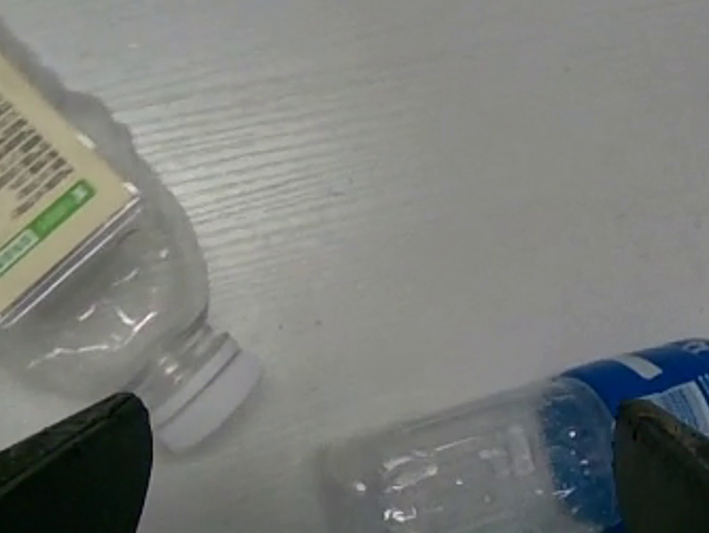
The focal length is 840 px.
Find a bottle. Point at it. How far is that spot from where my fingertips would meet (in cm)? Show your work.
Where the fingertips would meet: at (378, 416), depth ≈ 14.9 cm
Bottle: at (463, 493), depth ≈ 34.2 cm
Ahead = object depth - fingertip depth = 34.2 - 14.9 = 19.3 cm
Right of the fingertips ≈ 2.8 cm
Down from the fingertips ≈ 5.4 cm
Straight-line distance = sqrt(ahead^2 + right^2 + down^2) = sqrt(19.3^2 + 2.8^2 + 5.4^2) = 20.2 cm
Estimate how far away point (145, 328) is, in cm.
30.8
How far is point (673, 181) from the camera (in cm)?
37.6
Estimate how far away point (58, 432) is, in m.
0.123
